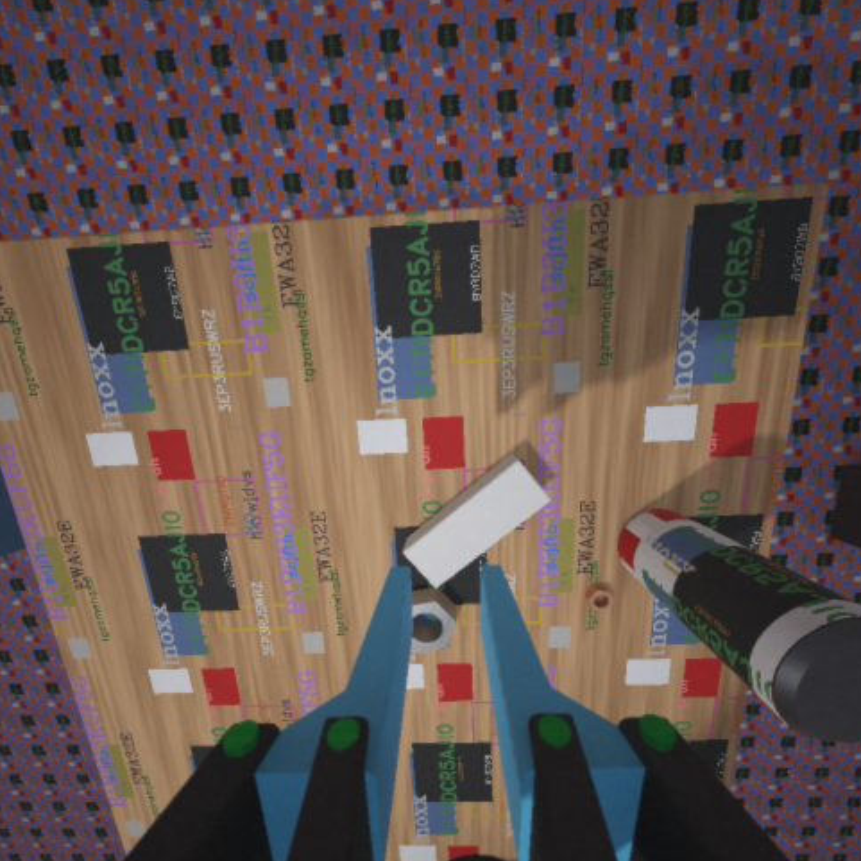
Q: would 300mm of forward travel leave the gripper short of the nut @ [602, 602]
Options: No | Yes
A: No
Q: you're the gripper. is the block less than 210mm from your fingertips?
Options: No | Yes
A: Yes
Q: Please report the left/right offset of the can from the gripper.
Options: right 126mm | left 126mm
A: right 126mm
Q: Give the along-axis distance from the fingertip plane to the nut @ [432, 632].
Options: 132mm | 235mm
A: 132mm
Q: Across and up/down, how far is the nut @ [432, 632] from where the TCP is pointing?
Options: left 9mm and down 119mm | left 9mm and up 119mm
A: left 9mm and down 119mm
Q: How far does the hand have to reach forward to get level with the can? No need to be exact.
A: 19mm
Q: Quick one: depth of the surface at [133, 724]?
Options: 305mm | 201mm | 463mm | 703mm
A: 305mm
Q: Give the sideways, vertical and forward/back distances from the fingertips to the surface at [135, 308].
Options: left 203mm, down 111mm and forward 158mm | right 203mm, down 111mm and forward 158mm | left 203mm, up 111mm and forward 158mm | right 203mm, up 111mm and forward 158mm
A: left 203mm, up 111mm and forward 158mm
